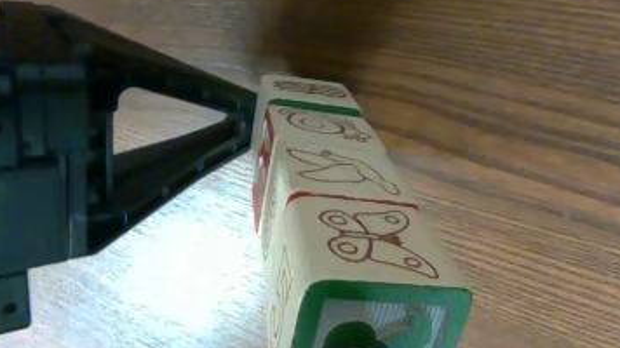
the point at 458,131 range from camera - 7.1 inches
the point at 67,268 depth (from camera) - 12.9 inches
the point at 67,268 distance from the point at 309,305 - 10.7 inches
